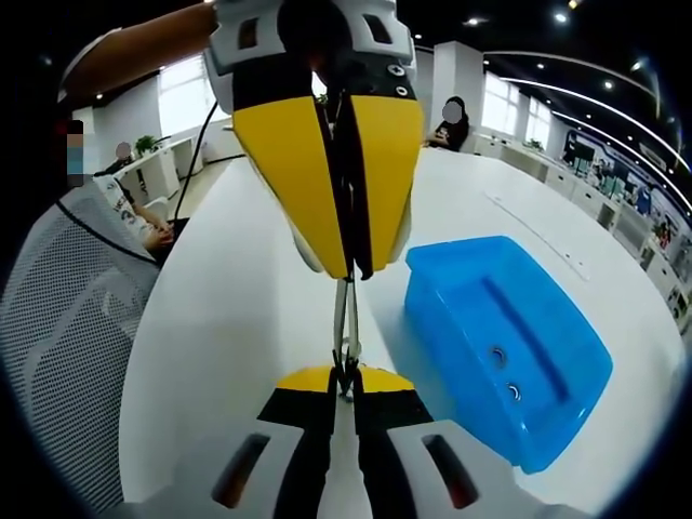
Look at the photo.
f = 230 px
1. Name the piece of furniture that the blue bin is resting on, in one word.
Table
2. Estimate the distance from the camera to the blue container @ (465, 293).
approx. 0.19m
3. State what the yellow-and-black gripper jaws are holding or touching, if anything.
A thin, silvery metal object
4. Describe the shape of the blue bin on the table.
It is a rectangular, open-topped bin with rounded corners.
5. Which is further off, the spot at (475, 191) or the spot at (440, 203)?
the spot at (475, 191)
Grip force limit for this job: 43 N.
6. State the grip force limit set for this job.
43 N
7. how far away is the spot at (164, 200) from the camera in this shot
approx. 0.80m
